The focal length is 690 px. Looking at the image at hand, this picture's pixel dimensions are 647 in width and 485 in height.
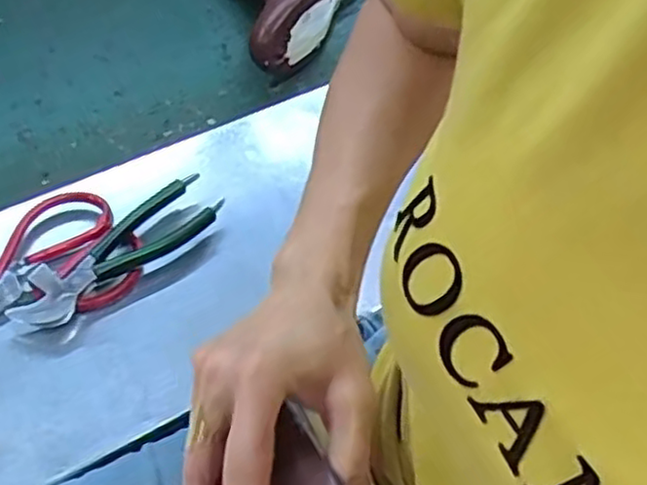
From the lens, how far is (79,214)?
56.2 centimetres

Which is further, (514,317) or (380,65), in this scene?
(380,65)

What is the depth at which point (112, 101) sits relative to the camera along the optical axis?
2.252 ft

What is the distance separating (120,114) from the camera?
2.222ft

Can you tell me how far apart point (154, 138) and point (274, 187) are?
13.5 cm

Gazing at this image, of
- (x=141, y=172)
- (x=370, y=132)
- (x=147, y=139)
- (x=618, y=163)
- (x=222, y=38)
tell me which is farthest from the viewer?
(x=222, y=38)

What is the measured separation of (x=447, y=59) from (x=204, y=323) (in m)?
0.27

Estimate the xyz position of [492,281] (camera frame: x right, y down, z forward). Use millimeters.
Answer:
(48, 11, 219)

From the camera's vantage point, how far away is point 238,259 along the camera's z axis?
1.891 feet

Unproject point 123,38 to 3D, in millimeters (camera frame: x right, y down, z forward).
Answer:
(-231, -237, 766)

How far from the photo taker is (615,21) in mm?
207

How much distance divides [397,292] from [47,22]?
0.65 metres

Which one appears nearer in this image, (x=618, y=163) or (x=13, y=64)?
(x=618, y=163)

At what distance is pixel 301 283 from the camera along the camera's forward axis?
36.6 cm

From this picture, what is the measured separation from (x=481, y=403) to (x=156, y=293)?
36.6 cm

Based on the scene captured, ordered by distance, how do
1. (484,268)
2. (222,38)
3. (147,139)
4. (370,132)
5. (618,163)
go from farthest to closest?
1. (222,38)
2. (147,139)
3. (370,132)
4. (484,268)
5. (618,163)

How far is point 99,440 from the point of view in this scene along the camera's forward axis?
46.7 centimetres

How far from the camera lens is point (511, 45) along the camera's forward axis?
231 mm

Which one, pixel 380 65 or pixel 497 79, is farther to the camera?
pixel 380 65

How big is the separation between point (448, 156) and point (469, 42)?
0.04m

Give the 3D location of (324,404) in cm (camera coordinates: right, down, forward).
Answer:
(-0.1, 7.4, 32.6)

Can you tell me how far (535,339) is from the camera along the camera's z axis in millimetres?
211
